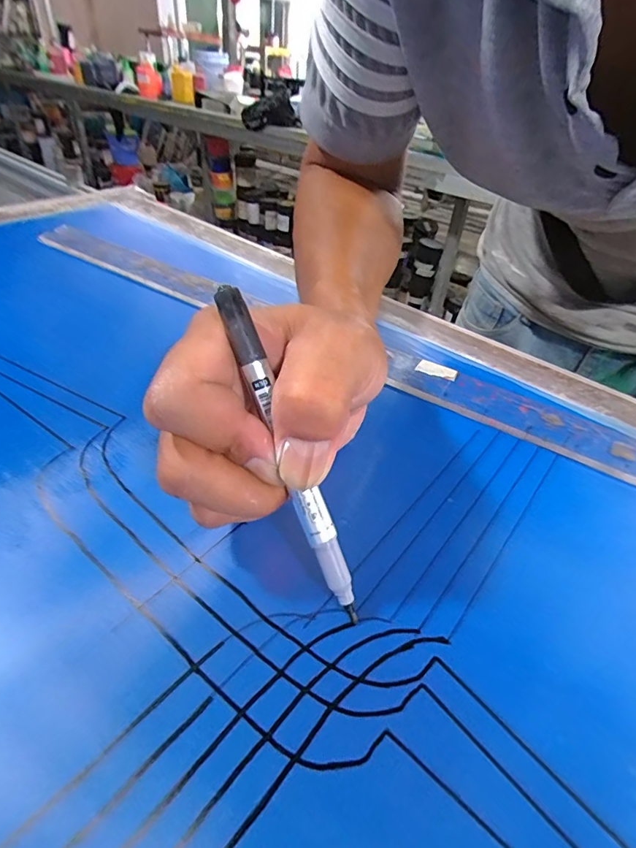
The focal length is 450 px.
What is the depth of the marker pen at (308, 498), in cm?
15.5
